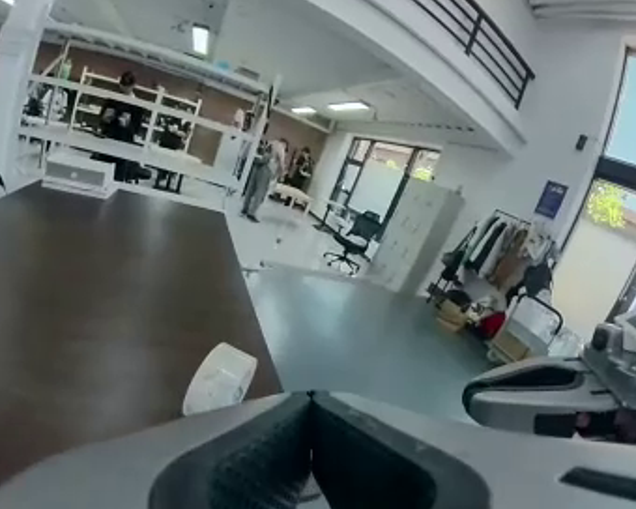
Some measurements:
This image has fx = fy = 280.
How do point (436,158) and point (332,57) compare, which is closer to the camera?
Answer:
point (332,57)
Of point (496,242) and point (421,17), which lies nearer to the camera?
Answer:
point (421,17)
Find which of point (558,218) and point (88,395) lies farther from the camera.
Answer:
point (558,218)
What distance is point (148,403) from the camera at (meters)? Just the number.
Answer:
0.34
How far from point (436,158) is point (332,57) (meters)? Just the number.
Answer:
3.14
